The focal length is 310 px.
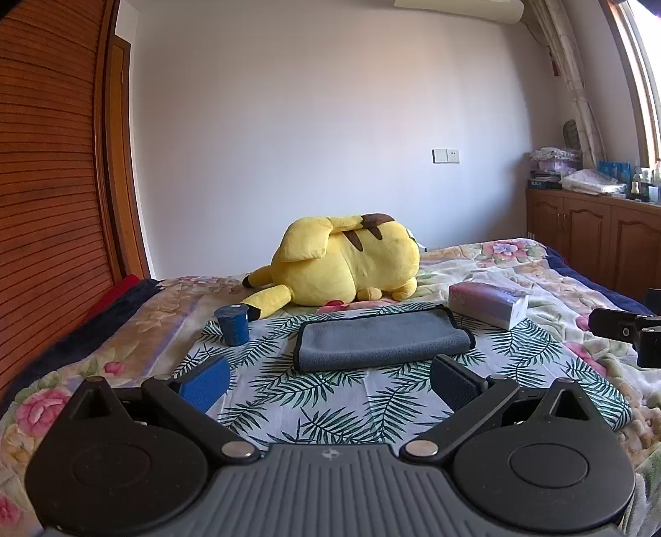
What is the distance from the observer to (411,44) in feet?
4.940

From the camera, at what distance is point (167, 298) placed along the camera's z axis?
813 millimetres

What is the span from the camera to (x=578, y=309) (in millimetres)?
574

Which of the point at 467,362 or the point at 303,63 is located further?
the point at 303,63

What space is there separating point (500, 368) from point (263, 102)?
5.791ft

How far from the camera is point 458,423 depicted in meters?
0.066

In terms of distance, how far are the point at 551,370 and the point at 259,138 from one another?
5.730ft

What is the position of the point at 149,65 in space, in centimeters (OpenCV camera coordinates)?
(-119.6, -137.2, 148.1)

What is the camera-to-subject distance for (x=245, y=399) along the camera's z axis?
15.89 inches

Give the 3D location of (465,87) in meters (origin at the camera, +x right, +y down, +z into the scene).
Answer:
(0.833, -1.142, 1.571)

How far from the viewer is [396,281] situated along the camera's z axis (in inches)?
30.77

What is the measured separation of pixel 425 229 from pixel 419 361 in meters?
1.459

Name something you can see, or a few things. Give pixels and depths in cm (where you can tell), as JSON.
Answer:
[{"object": "yellow plush toy", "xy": [345, 263], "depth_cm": 77.1}, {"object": "small blue cup", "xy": [232, 324], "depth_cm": 55.0}, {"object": "tissue pack", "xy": [488, 303], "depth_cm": 53.9}, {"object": "leaf-print cloth", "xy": [329, 409], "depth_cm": 37.1}, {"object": "towel", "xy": [381, 339], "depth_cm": 51.9}, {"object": "flowered bedspread", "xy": [70, 372]}]

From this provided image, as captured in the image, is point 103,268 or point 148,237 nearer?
point 103,268

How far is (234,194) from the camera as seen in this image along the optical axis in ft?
5.709

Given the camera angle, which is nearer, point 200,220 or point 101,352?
point 101,352

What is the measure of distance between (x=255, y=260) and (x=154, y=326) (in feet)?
3.989

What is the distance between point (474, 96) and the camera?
5.196 ft
